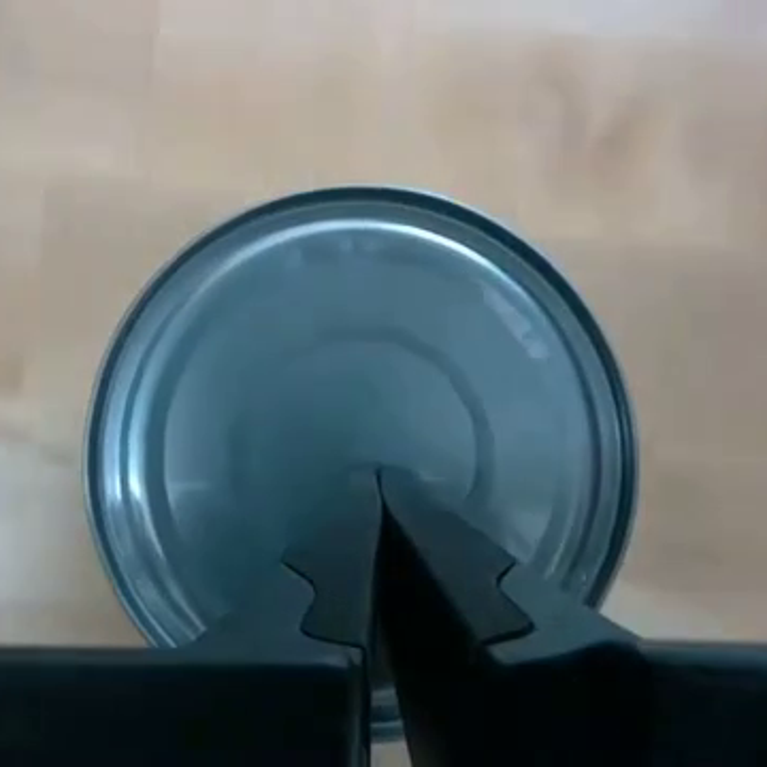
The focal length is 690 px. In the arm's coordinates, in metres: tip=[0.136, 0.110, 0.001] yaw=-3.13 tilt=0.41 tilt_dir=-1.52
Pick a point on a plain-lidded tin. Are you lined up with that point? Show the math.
Plain-lidded tin: at (358, 337)
Where the gripper would land: (374, 499)
Error right in the image ≈ -0.003 m
Error up in the image ≈ 0.029 m
Image right, in the arm's axes = (cos(yaw), sin(yaw)) = (cos(-3.13), sin(-3.13)) = (-1.000, -0.012)
Image up, in the arm's axes = (-sin(yaw), cos(yaw)) = (0.012, -1.000)
Move = error right * image right + error up * image up = -0.003 * (-1.000, -0.012) + 0.029 * (0.012, -1.000) = (0.003, -0.029) m
Target = tip + move = (0.136, 0.110) + (0.003, -0.029) = (0.139, 0.081) m
Distance to move = sqrt(0.003^2 + (-0.029)^2) = 0.029 m
Lined up (within 0.02 m)? 0.029 >= 0.02, so no
